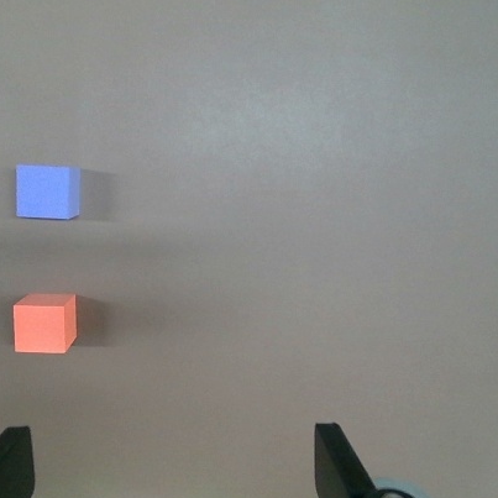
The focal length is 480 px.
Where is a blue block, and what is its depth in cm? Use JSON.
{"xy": [47, 189], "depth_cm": 55.2}
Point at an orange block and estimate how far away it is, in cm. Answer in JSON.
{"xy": [45, 318], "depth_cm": 57.9}
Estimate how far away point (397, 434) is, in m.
0.69
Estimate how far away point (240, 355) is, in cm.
65.9
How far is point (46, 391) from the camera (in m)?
0.66
